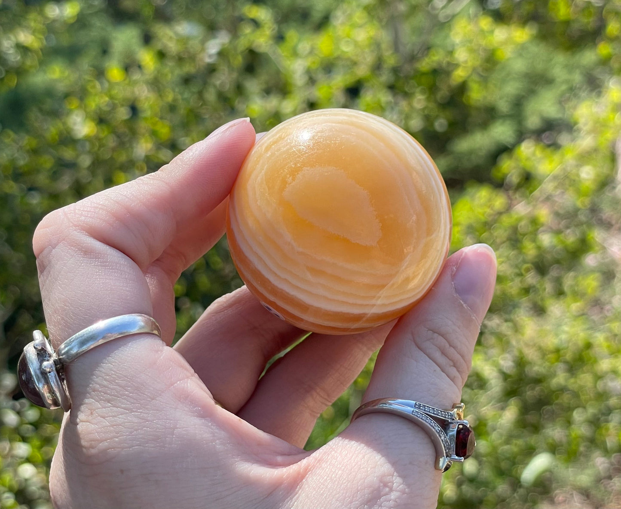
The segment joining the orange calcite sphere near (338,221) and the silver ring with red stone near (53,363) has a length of 71 millimeters.
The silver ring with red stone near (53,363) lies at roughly 196 millimeters from the camera.
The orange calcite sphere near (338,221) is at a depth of 203 millimeters.
